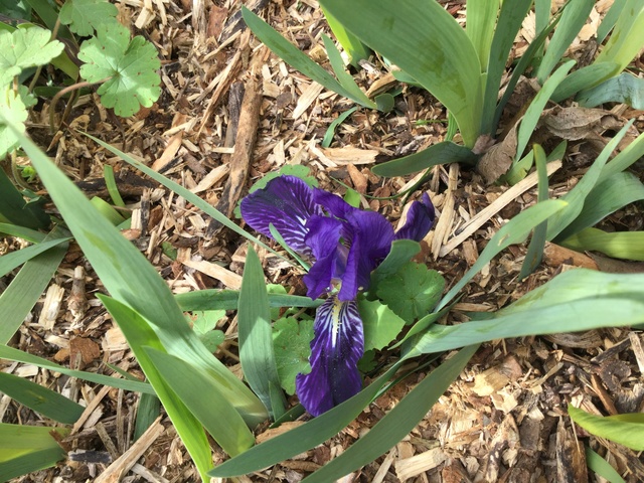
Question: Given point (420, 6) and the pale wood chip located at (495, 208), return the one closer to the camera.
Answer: point (420, 6)

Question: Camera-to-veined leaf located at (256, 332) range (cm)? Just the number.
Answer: 31.9

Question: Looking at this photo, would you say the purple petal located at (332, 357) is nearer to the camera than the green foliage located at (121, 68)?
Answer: yes

